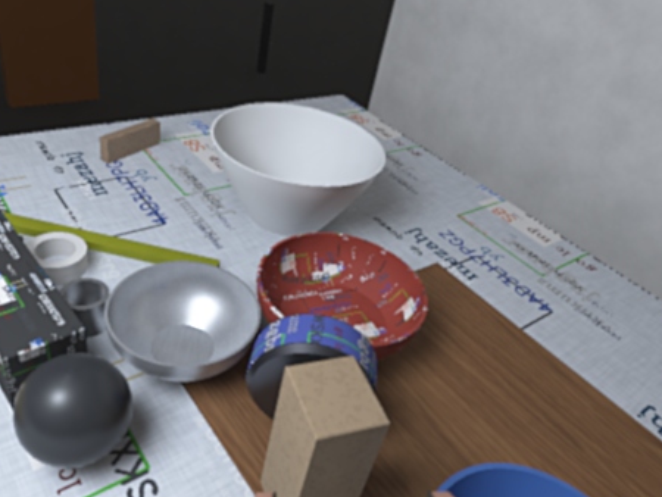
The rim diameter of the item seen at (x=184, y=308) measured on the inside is 106 millimeters.
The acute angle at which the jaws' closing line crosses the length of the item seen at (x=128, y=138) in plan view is 57°.
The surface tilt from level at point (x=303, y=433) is 89°.
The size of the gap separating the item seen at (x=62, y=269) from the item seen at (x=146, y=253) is 7 millimeters.
